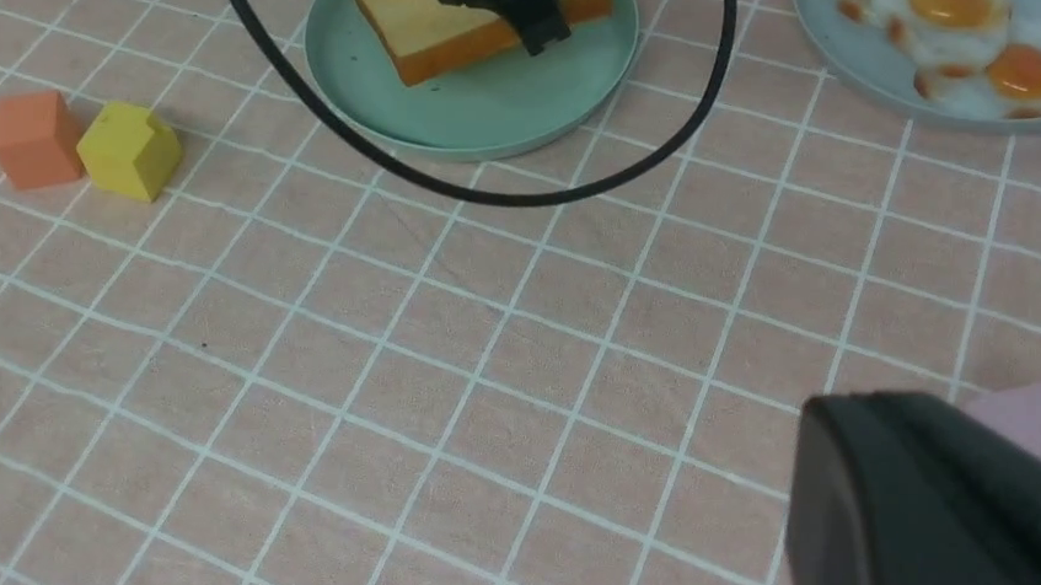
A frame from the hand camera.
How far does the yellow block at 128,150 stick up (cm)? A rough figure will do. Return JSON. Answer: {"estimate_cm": 4}
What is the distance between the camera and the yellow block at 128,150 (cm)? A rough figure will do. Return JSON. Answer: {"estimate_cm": 56}
